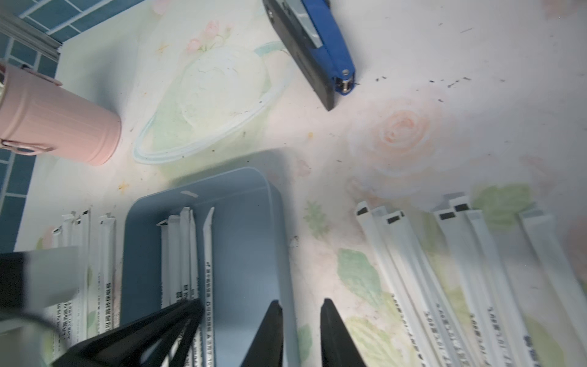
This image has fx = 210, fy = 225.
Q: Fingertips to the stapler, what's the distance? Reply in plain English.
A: About 25.6 cm straight-line.
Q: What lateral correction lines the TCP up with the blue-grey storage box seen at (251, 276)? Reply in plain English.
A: It comes to 4.7 cm to the left.
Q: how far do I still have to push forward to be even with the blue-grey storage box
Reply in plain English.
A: 9.3 cm more.
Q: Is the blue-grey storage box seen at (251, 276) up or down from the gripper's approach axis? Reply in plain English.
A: The gripper should go down.
